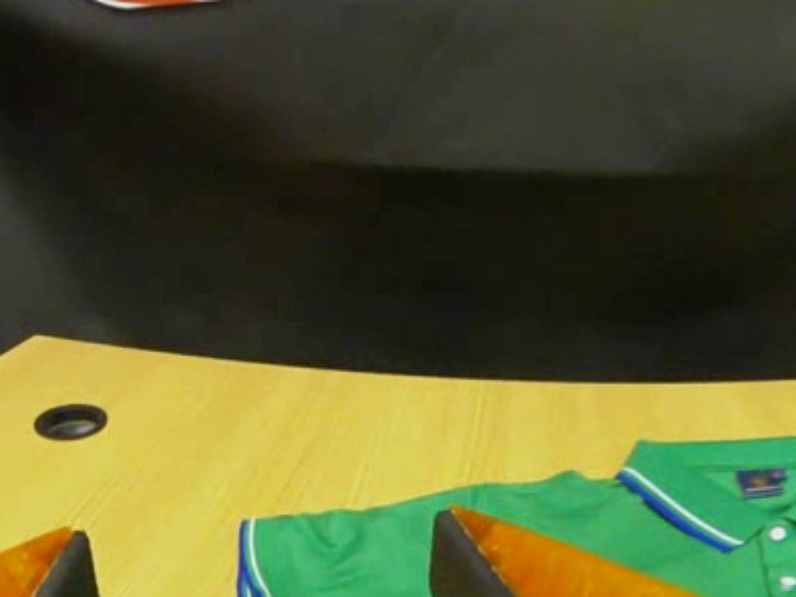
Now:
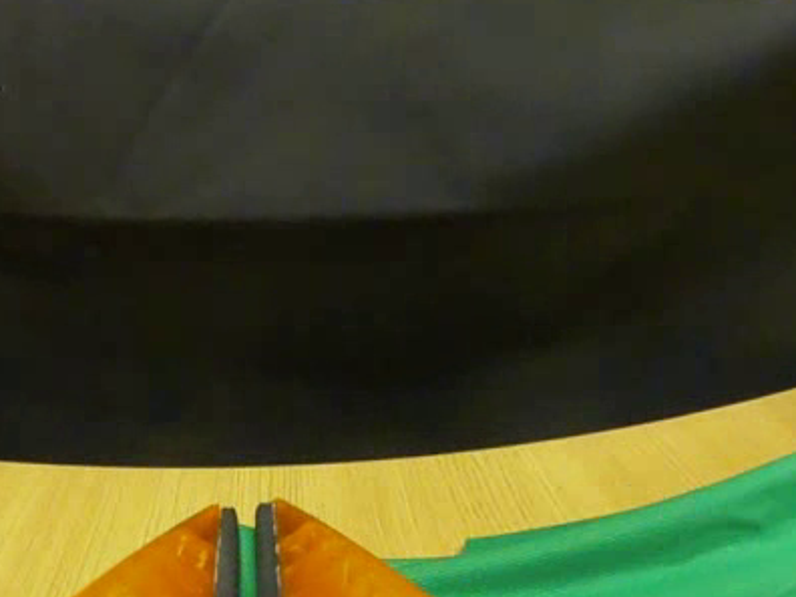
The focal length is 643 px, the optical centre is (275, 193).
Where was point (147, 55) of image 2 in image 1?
[418, 38]
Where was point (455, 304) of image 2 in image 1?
[651, 252]
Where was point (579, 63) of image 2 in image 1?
[755, 55]
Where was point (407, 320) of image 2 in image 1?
[612, 263]
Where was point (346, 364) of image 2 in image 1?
[560, 298]
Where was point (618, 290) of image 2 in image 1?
[783, 252]
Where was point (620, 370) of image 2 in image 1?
[781, 326]
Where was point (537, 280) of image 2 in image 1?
[718, 237]
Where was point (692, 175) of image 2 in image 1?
out of view
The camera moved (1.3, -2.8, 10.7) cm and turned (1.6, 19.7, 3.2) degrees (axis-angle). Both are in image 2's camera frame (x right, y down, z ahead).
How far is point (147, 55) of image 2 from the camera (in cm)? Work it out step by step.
Same point in image 1: (418, 38)
Lens distortion: too large to triangulate
Depth by eye ≈ 37.3 cm
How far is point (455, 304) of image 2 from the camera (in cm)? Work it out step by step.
Same point in image 1: (651, 252)
Lens distortion: too large to triangulate
Depth by eye ≈ 39.5 cm
